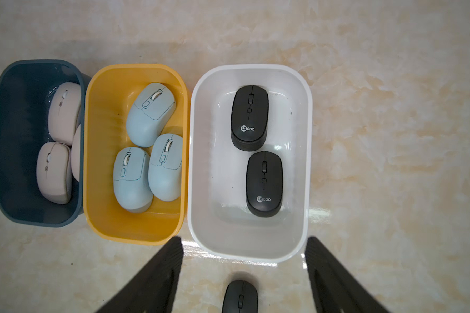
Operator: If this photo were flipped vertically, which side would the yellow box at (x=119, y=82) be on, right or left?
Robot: left
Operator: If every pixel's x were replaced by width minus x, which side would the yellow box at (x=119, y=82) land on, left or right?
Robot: right
